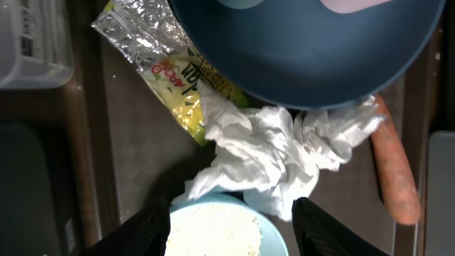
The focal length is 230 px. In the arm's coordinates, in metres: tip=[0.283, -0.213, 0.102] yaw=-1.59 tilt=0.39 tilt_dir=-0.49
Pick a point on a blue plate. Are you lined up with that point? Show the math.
Blue plate: at (310, 57)
Where the gripper would land: (209, 164)
Gap right in the image: about 0.091 m
Gap up in the image: about 0.085 m
Image right, in the arm's axes = (cos(yaw), sin(yaw)) = (cos(-1.59), sin(-1.59)) = (-0.019, -1.000)
Image up, in the arm's axes = (-sin(yaw), cos(yaw)) = (1.000, -0.019)
Move = gap right * image right + gap up * image up = 0.091 * (-0.019, -1.000) + 0.085 * (1.000, -0.019) = (0.083, -0.093) m
New position = tip + move = (0.283, -0.213) + (0.083, -0.093) = (0.366, -0.306) m
Distance to move = sqrt(0.083^2 + (-0.093)^2) = 0.125 m
Lined up (within 0.02 m)? 0.125 >= 0.02, so no
